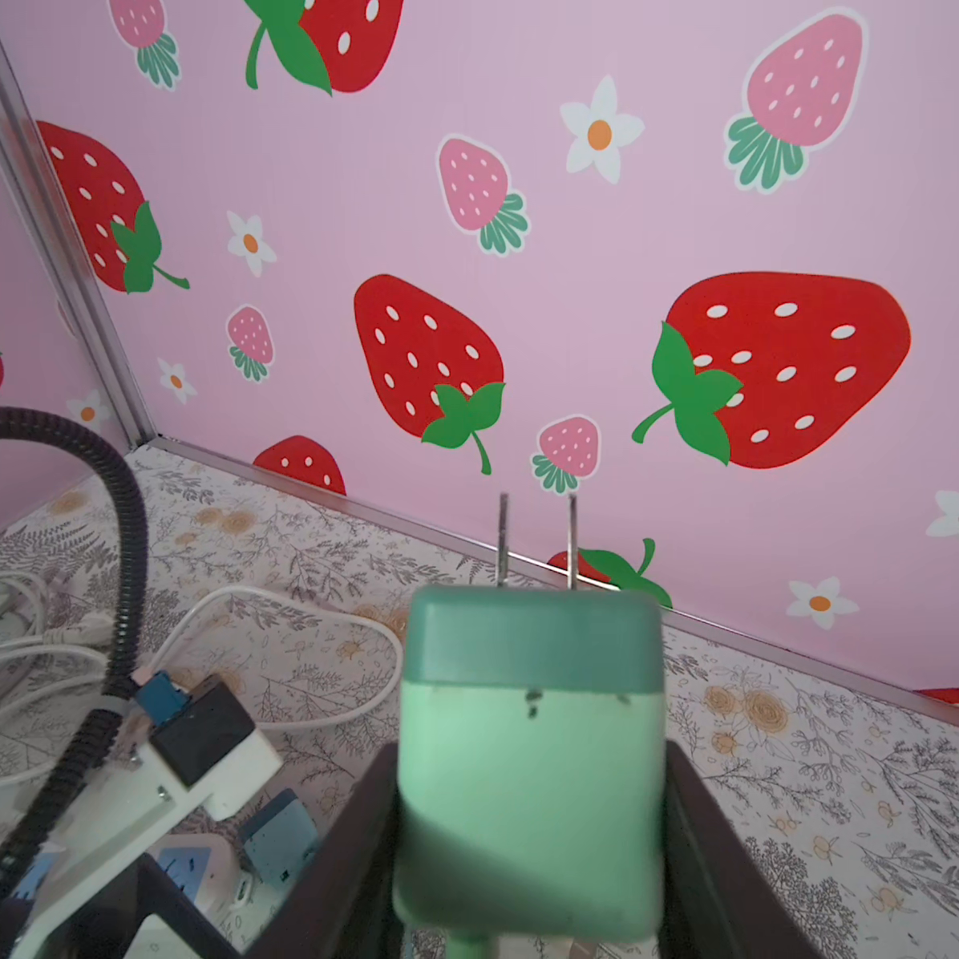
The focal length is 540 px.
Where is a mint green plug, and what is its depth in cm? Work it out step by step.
Location: (532, 683)
Edge pixels: (399, 770), (664, 778)
Span in pixels = √((664 - 399)² + (778 - 770)²) = 265 px
Real span ≈ 3.8 cm
Distance from the camera = focal length × real span / span in pixels = 540 × 3.8 / 265 = 7.7 cm
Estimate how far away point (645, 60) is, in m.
0.373
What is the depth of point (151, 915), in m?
0.201
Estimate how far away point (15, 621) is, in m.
0.531
